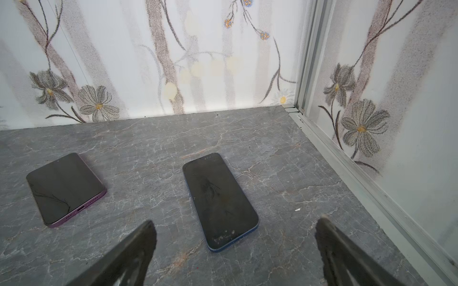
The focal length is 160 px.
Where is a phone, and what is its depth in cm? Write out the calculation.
Location: (226, 212)
Edges: (195, 209), (243, 192)
Span in pixels = √((243 - 195)² + (209 - 192)²) = 51 px
Real span ≈ 7.0 cm
Distance = focal length × real span / span in pixels = 160 × 7.0 / 51 = 22.0 cm
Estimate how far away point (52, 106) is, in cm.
44.4
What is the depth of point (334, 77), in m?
0.39
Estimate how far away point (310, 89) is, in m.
0.48
